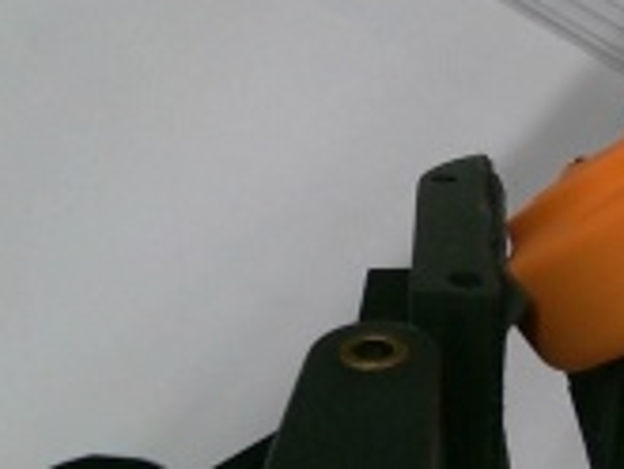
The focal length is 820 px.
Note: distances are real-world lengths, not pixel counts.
From the spot at pixel 198,13 to the spot at pixel 610,440 it is 274mm.
The z-distance from the camera to the spot at pixel 364,149 is 292mm.
Measured point to point, the spot at pixel 187,330 and the spot at pixel 402,429 are 203mm apart.
The segment joining the spot at pixel 451,66 and the spot at pixel 364,149 has a length of 51mm.
The camera's distance to the spot at pixel 451,66 comes out to 308mm.
